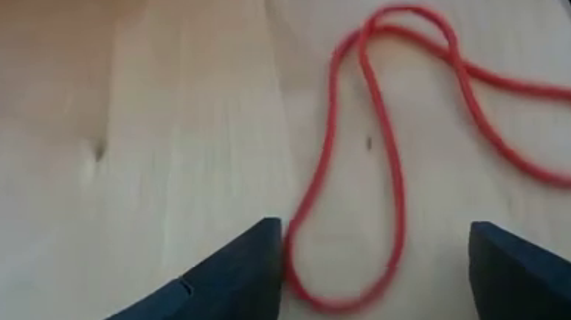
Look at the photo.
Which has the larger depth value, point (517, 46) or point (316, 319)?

point (517, 46)

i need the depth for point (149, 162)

117 mm

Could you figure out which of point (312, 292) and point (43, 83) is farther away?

point (43, 83)

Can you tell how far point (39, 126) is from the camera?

124 mm

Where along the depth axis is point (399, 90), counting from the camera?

122 mm

